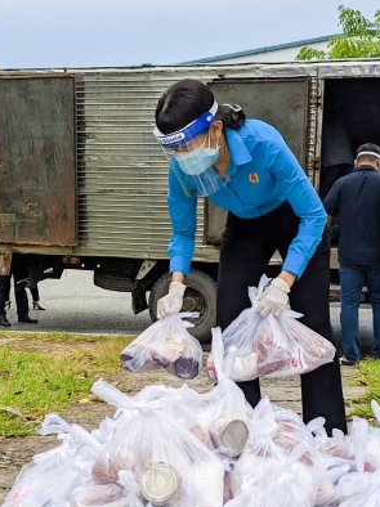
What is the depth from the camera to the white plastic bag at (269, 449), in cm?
258.0
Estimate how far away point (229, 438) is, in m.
2.611
